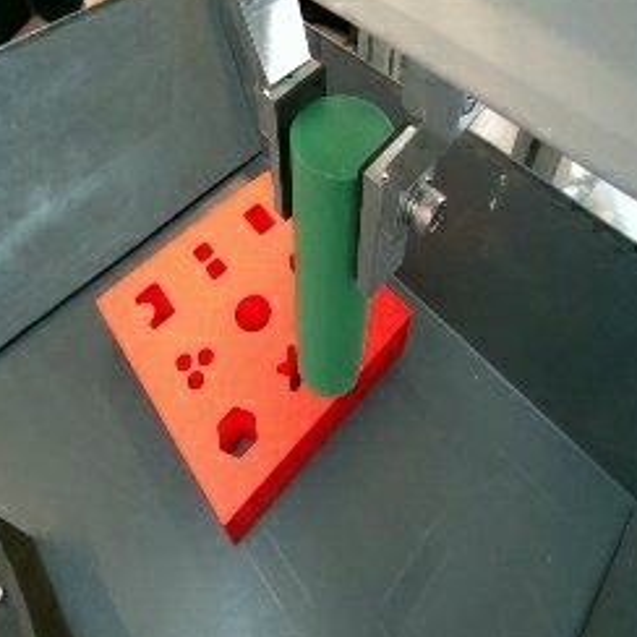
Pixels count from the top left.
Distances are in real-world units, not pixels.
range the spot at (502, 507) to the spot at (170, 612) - 295 millimeters
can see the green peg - yes
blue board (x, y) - not in frame
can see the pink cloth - no
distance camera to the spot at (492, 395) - 420 millimeters
